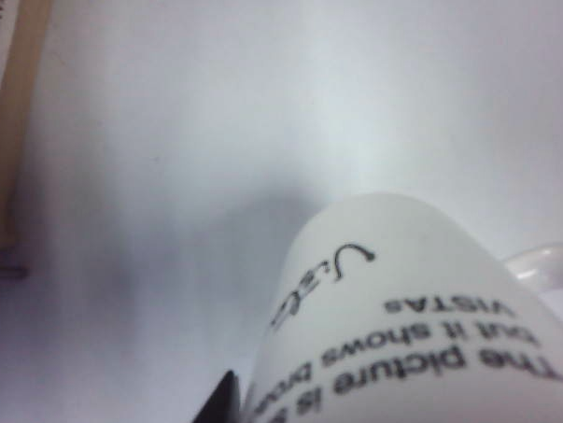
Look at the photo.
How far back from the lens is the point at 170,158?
The point at 170,158 sits about 21.1 centimeters away.

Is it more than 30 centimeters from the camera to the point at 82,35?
No.

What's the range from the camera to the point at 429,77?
22.8 centimeters or so.

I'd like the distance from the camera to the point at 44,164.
20.5 centimeters or so.

